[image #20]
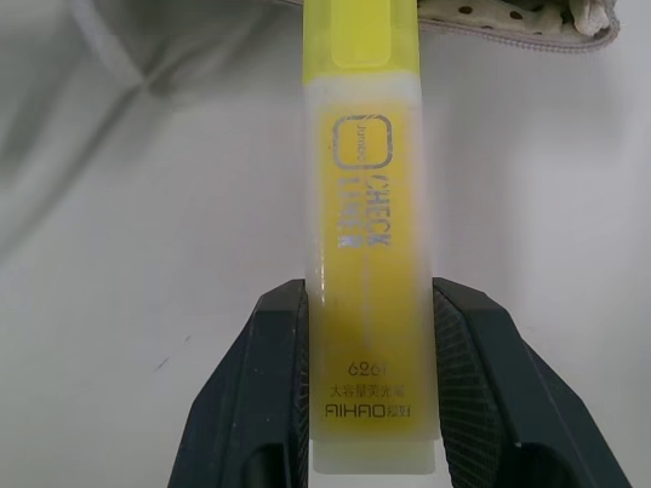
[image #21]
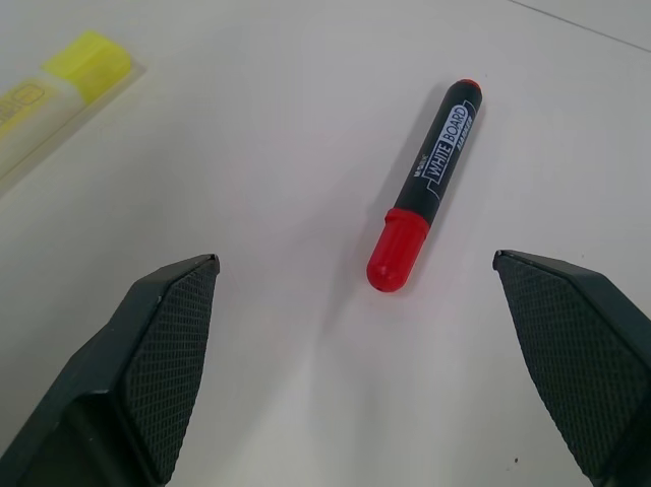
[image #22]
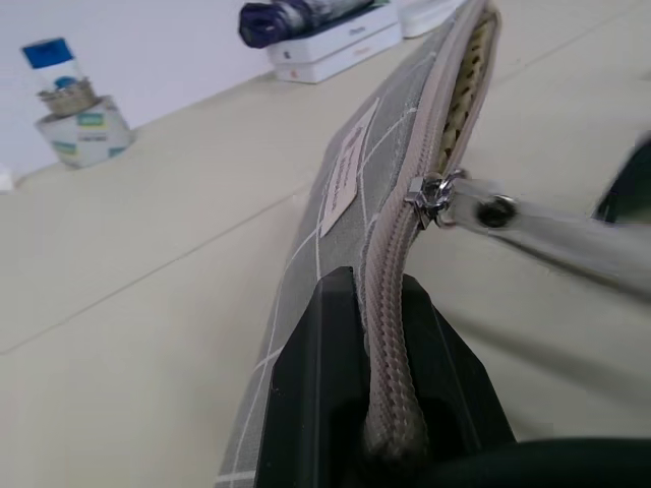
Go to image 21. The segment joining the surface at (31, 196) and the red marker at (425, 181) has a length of 175 mm.
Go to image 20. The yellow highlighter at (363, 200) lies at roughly 89 mm from the camera.
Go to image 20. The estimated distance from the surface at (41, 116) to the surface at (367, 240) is 168 mm.
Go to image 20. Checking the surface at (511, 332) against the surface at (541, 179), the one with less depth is the surface at (511, 332).
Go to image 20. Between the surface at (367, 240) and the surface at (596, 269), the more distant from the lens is the surface at (596, 269).
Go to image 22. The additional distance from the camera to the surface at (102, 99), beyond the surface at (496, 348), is 341 mm.
